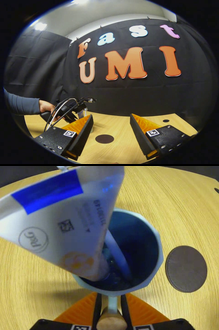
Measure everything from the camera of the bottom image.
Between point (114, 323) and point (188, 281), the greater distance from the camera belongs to point (188, 281).
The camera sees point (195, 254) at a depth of 24.5 centimeters.
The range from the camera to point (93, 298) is 12.3 centimeters.
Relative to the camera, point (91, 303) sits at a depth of 11.2 centimeters.
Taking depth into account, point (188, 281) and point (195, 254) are 7.9 centimeters apart.
